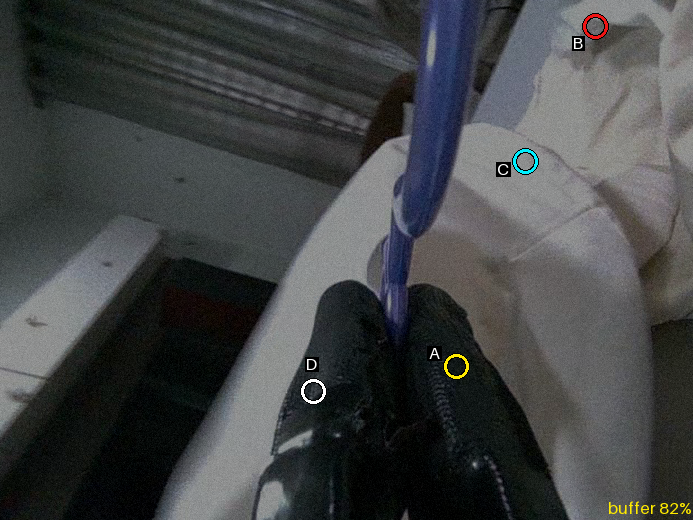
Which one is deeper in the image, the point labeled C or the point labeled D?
The point labeled C is deeper.

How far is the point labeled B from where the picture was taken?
Roughly 20.6 cm.

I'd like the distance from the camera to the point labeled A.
6.7 cm, roughly.

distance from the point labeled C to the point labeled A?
approx 16.6 cm

